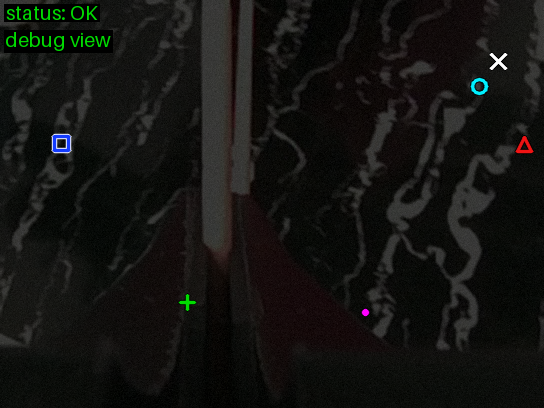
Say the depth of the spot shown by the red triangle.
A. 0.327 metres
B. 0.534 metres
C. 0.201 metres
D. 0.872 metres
B. 0.534 metres
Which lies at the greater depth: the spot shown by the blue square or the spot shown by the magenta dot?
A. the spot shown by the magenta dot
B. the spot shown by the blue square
B. the spot shown by the blue square
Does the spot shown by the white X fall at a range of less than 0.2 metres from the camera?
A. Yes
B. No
B. No
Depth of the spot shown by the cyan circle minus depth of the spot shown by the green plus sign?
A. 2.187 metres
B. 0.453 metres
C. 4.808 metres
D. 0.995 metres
B. 0.453 metres
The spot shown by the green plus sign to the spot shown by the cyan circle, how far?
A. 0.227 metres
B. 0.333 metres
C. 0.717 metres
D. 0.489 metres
D. 0.489 metres
